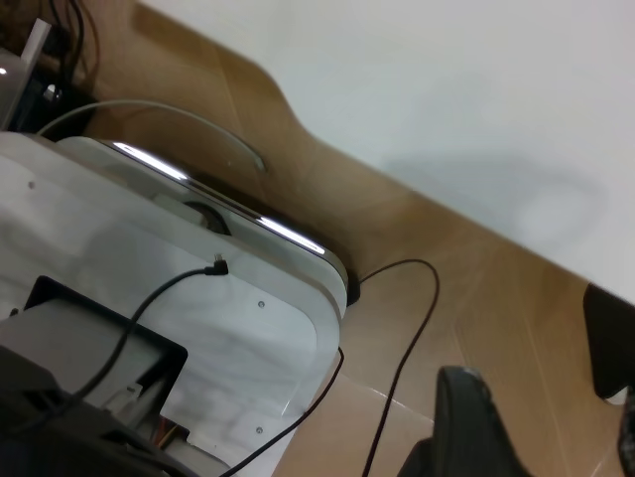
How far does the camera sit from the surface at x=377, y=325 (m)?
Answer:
Around 1.600 m
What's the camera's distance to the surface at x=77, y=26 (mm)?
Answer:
Around 1550 mm
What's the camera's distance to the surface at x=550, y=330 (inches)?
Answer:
Around 60.2 in
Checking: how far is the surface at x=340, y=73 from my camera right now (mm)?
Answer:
Around 391 mm
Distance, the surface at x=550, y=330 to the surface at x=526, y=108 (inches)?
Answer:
Around 50.4 in
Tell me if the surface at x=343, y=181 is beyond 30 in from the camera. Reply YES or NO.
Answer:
YES
